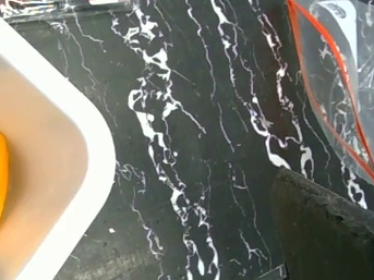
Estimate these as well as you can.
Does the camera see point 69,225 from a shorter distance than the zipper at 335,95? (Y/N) Y
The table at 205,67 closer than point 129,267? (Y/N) N
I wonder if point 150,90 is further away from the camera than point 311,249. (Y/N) Y
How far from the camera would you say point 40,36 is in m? 0.403 m
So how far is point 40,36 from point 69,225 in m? 0.218 m
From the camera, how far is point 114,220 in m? 0.417 m
